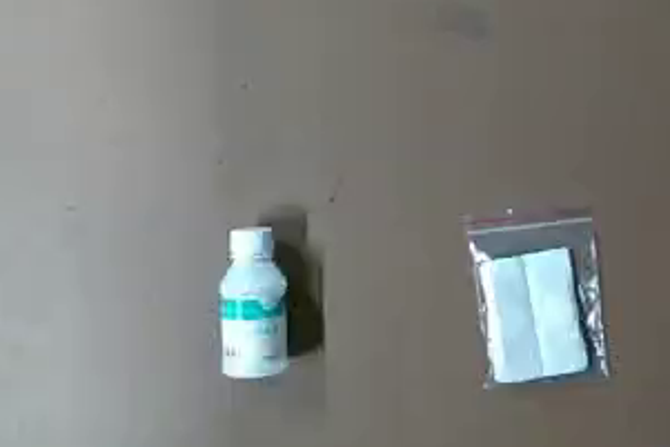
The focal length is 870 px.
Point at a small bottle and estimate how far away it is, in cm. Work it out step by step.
Pixel: (252, 283)
Opposite edges: (253, 227), (253, 376)
Apparent size = 376 - 227 = 149 px
Actual size ≈ 10.0 cm
Distance from the camera = focal length × actual size / apparent size = 870 × 10.0 / 149 = 58.4 cm
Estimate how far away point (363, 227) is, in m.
0.62
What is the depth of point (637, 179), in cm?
61.6
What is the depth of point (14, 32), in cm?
62.0
